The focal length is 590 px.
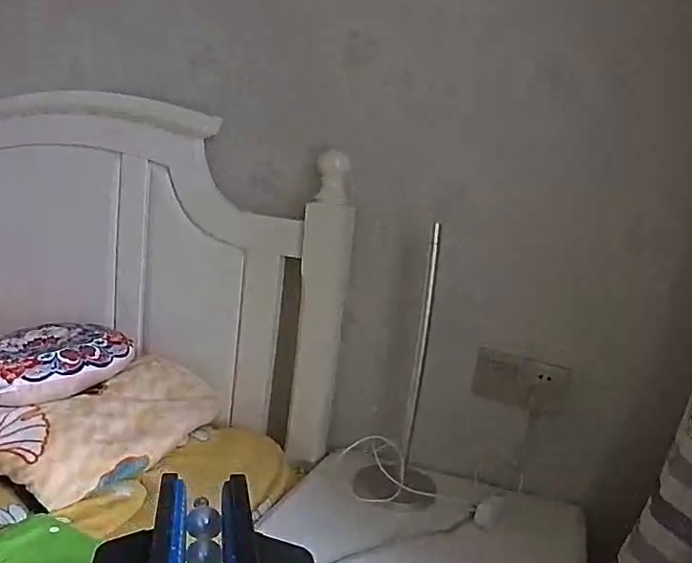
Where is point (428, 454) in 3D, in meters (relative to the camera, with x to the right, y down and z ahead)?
(0.168, 0.323, 1.098)

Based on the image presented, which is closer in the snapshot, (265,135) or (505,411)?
(505,411)

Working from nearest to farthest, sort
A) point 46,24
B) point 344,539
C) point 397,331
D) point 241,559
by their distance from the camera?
point 241,559 → point 344,539 → point 397,331 → point 46,24

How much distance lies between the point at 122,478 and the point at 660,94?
3.742ft

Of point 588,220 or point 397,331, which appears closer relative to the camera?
point 588,220

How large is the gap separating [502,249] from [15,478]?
907 millimetres

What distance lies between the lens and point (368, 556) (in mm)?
795

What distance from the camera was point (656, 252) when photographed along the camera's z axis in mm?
929

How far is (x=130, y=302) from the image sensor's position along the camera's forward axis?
4.081 ft

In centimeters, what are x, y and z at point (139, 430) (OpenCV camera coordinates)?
(-35.9, 26.1, 97.0)

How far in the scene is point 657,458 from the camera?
3.134 feet

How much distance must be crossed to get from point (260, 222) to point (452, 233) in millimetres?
362

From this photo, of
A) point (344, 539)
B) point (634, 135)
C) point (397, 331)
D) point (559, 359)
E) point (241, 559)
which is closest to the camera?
point (241, 559)

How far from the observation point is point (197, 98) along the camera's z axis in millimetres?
1180

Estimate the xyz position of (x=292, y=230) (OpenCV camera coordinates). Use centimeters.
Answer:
(-9.7, -9.4, 109.8)

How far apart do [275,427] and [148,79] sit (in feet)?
2.651

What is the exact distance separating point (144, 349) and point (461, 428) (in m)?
0.696

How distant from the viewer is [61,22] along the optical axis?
1.280 meters

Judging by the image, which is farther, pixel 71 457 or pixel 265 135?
pixel 265 135

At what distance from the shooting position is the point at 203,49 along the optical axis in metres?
1.164

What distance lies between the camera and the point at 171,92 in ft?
3.941

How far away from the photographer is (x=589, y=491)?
1.001m

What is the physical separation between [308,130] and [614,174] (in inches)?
22.53
